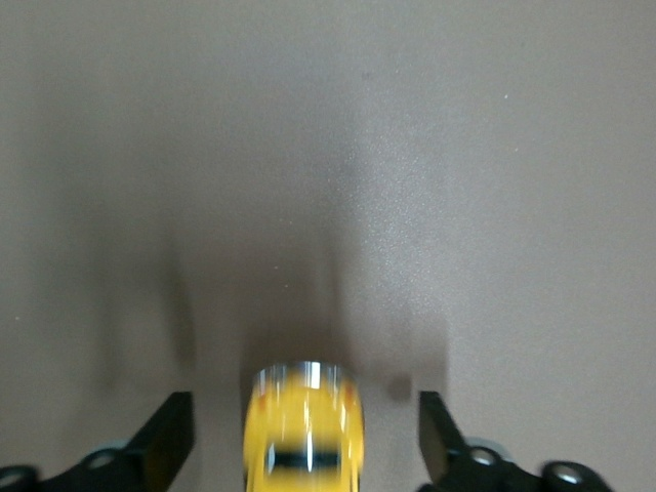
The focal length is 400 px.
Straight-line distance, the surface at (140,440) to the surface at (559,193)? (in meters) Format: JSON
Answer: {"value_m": 0.173}
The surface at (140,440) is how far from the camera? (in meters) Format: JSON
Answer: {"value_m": 0.117}
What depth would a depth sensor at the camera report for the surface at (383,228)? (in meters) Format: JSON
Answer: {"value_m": 0.156}
